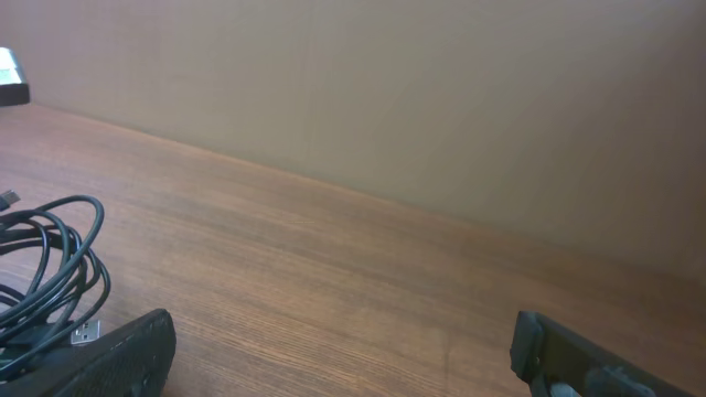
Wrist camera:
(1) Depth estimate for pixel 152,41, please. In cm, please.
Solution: Looks like 62.1 cm.
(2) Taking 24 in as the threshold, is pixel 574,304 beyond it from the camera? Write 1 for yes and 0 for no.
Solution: 0
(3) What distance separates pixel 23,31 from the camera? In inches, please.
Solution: I'd estimate 25.8 in.
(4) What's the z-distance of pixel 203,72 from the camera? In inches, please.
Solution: Roughly 24.7 in.
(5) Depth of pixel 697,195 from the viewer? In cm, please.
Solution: I'd say 55.1 cm.
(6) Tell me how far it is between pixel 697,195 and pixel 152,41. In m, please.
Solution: Approximately 0.928 m.
